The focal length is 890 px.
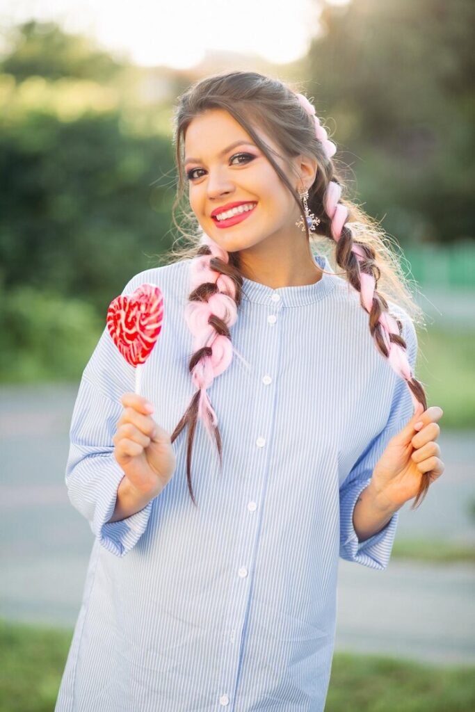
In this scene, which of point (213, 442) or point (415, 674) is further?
point (415, 674)

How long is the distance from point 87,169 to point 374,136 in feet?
26.1

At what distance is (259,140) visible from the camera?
2160 millimetres

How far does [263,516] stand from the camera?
6.96 feet

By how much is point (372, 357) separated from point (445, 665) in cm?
246

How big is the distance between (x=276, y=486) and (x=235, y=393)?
0.24 meters

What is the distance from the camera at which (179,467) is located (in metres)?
2.14

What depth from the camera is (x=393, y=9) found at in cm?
1551

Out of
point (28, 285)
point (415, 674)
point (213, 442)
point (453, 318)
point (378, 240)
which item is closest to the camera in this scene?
point (213, 442)

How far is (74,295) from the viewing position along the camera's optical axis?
42.7ft

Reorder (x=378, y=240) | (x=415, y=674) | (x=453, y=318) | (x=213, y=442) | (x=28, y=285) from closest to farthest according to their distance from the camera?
(x=213, y=442)
(x=378, y=240)
(x=415, y=674)
(x=28, y=285)
(x=453, y=318)

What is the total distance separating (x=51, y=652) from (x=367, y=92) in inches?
587

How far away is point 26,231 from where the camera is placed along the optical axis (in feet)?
41.3

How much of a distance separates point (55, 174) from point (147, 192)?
1.38 meters

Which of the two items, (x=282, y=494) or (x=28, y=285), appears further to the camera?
(x=28, y=285)

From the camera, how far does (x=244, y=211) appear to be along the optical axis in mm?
2168

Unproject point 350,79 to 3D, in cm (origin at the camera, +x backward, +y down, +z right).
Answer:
(-1709, -530, 217)

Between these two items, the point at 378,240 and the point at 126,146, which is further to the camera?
the point at 126,146

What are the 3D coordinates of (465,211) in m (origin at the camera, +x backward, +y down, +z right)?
(-18.91, -3.06, 4.84)

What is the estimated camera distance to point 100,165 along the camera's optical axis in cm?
1277

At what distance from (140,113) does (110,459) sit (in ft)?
38.8

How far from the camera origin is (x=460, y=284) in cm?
2069

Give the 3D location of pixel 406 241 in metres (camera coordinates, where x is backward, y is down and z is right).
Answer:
(-18.89, -2.42, 3.58)
